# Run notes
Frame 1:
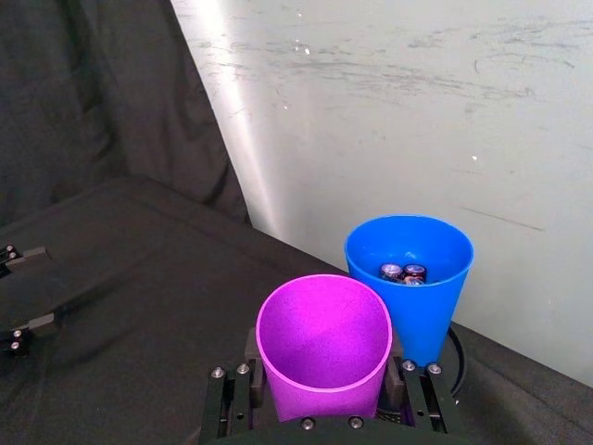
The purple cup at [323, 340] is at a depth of 17 cm.
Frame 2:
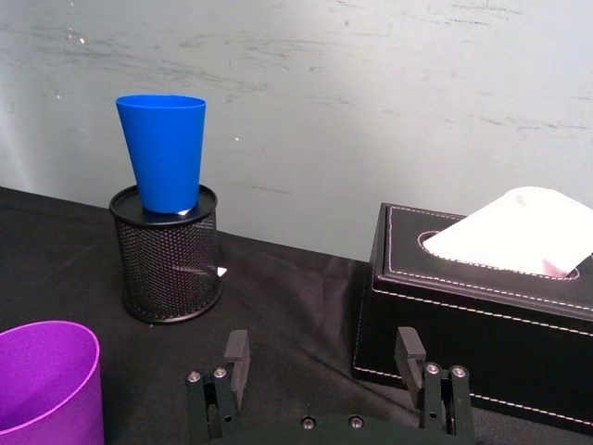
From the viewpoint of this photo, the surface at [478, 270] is 25 cm away.
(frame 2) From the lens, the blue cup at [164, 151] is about 26 cm away.
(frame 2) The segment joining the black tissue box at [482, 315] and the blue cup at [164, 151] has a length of 23 cm.
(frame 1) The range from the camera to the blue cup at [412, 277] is 22 cm.
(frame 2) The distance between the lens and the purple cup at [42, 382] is 20 cm.
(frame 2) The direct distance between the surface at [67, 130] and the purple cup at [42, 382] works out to 75 cm.
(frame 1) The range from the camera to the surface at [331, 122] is 71 cm.
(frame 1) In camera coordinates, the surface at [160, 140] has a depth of 81 cm.
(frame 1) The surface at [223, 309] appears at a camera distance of 42 cm.
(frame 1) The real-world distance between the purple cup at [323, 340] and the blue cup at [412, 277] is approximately 8 cm.
